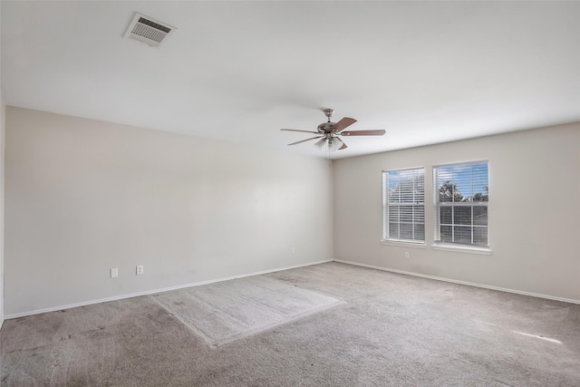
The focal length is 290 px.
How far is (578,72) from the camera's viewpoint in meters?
2.55

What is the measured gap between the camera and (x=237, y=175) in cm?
545

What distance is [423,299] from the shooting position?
13.5ft

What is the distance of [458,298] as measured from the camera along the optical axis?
4.16 metres

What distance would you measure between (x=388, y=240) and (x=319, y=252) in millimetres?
1604

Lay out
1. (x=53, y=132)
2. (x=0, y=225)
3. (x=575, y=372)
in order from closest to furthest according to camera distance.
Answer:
(x=575, y=372) < (x=0, y=225) < (x=53, y=132)

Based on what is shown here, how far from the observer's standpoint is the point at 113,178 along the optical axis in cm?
411

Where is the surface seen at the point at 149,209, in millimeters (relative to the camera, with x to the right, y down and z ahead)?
(-2113, 246, 4402)

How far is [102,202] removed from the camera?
158 inches

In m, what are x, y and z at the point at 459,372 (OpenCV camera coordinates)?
(1.35, 1.42, 2.32)

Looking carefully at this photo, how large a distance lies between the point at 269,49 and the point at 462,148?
420cm

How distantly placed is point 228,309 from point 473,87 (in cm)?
369

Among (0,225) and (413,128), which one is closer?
(0,225)

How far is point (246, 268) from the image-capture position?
548cm

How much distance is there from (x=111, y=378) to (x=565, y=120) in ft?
19.0

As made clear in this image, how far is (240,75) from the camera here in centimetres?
265

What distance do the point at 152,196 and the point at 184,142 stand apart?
1.01 m

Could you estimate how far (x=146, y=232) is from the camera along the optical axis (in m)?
4.35

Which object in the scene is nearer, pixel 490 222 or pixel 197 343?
pixel 197 343

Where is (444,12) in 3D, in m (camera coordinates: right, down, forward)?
(0.95, -1.11, 1.79)

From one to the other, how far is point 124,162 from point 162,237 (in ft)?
4.07

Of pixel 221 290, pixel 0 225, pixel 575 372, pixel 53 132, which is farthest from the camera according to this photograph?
pixel 221 290

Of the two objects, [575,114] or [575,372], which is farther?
[575,114]
